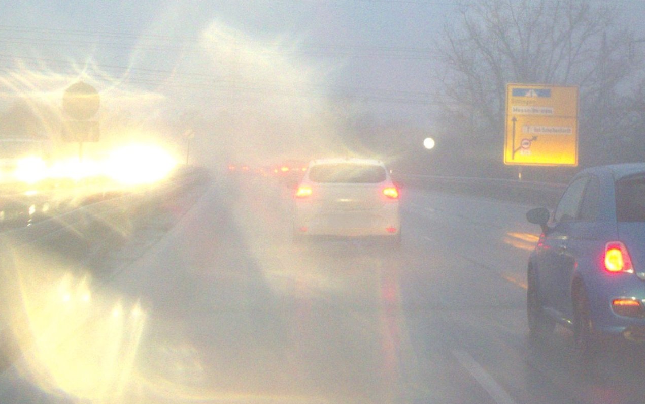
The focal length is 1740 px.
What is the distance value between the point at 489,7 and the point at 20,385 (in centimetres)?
6061

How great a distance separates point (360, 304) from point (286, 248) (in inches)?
54.8

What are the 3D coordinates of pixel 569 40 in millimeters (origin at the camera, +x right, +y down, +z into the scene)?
(10006, -6494, 70540)

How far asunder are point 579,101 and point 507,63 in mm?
3298

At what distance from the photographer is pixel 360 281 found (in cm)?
2620

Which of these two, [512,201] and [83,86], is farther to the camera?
[512,201]

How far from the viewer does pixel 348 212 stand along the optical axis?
26.1m

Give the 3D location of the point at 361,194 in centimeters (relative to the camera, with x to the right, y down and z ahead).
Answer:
(59, -10, 2613)

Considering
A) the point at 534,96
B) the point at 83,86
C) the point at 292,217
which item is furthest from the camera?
the point at 534,96

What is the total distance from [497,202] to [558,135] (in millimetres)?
3654

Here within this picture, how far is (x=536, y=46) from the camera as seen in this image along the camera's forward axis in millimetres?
70685

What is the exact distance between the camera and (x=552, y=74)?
70726 millimetres

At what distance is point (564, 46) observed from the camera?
7058cm

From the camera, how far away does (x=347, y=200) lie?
26100 millimetres

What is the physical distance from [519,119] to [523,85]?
4.50ft

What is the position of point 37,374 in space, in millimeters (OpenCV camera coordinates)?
(-1960, 1175, 11951)

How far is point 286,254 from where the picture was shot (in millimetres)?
25931

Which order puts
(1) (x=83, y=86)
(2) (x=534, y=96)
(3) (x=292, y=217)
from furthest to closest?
(2) (x=534, y=96)
(1) (x=83, y=86)
(3) (x=292, y=217)

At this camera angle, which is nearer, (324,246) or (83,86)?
(324,246)

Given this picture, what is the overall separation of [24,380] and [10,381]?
0.18 m

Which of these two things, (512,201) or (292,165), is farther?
(512,201)

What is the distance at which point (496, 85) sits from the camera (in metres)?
70.8

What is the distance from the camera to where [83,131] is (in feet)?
113
